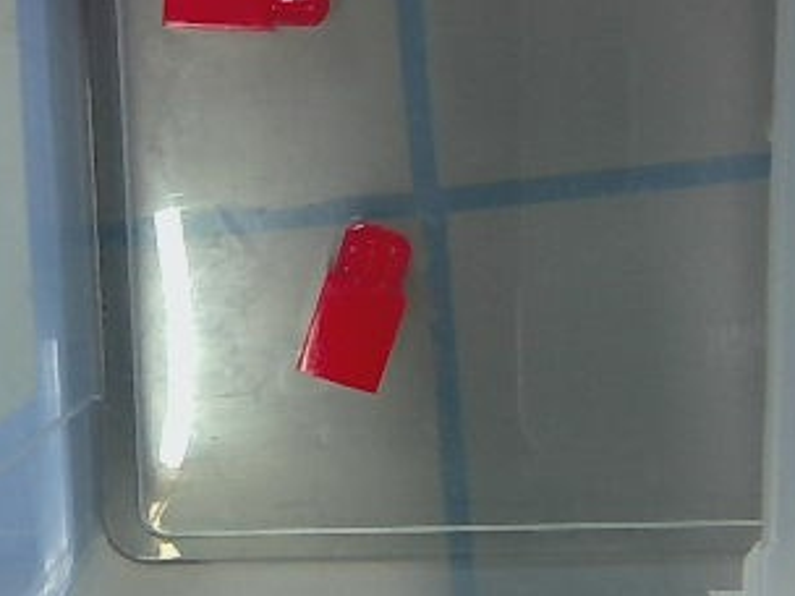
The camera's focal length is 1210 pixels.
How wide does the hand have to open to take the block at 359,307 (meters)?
It's about 0.032 meters across.
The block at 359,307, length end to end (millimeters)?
It's about 60 millimeters long.
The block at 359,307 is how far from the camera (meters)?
0.440 meters, roughly.
